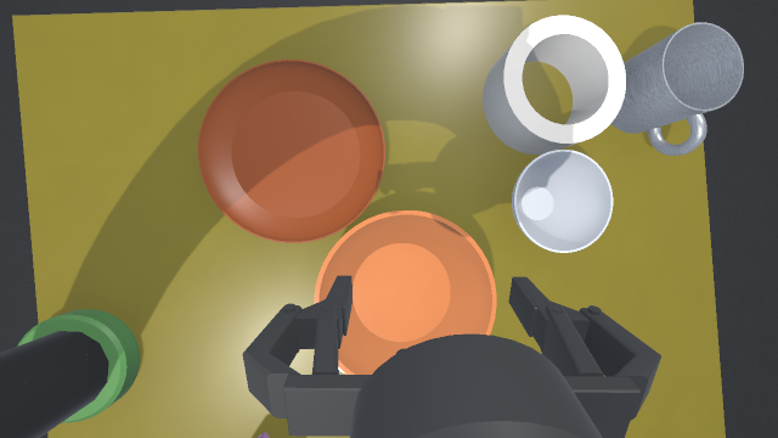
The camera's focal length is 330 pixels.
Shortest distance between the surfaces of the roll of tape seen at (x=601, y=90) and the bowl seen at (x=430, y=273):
3.9 in
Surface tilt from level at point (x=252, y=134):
0 degrees
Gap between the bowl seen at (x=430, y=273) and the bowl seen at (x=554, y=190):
1.5 in
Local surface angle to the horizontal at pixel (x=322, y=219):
25 degrees
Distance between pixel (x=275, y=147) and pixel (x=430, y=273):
7.2 in
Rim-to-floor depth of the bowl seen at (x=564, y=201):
1.7 in
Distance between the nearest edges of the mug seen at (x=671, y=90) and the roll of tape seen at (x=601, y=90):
0.5 in
